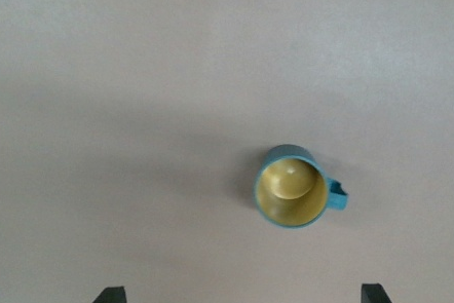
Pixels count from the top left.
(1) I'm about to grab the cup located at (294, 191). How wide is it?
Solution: ~0.092 m
